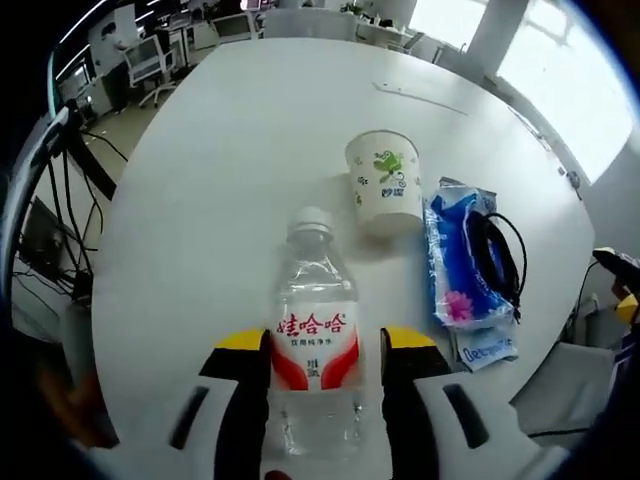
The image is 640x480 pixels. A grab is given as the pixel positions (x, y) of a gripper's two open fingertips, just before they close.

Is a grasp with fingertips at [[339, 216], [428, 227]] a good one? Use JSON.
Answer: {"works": true}

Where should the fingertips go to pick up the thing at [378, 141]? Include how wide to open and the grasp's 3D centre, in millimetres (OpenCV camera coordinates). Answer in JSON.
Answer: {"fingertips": [[339, 179], [423, 194]], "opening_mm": 80, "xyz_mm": [50, -45, 174]}

